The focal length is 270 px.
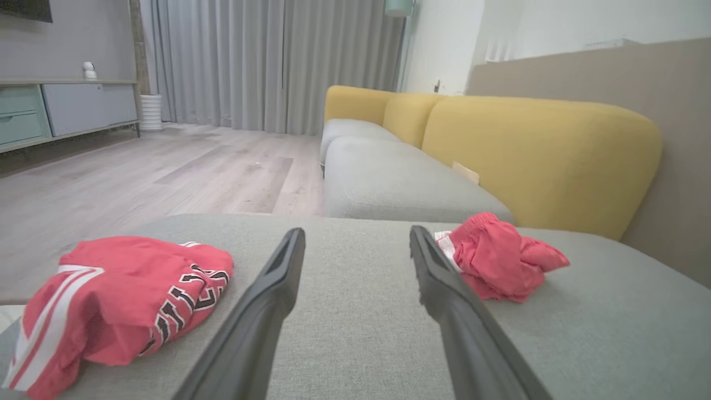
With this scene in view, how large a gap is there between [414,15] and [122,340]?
382.9 cm

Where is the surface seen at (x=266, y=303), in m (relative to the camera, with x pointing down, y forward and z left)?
(0.024, 0.070, 0.023)

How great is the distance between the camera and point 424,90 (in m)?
2.652

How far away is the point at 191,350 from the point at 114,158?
2350 mm

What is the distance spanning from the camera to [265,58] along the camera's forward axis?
334.6 centimetres

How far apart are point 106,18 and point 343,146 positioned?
286.0cm

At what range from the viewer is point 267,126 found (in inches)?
144.58

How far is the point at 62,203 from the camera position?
120.6 cm

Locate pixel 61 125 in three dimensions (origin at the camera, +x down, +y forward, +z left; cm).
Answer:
(-56.4, 166.6, 191.4)

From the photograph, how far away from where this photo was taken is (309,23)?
325.0 centimetres

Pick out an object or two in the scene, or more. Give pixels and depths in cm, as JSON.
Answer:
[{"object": "folded garment", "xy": [128, 288], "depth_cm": 21.2}]

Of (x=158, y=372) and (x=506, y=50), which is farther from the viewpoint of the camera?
(x=506, y=50)

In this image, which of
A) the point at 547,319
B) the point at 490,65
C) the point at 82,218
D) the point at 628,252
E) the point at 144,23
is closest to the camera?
the point at 547,319

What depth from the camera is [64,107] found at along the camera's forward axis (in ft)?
5.486

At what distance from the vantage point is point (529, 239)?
0.367 metres

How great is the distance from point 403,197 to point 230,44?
140.34 inches

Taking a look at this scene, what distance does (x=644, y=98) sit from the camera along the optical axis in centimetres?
79.9

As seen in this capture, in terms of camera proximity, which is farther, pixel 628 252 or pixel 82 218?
pixel 82 218
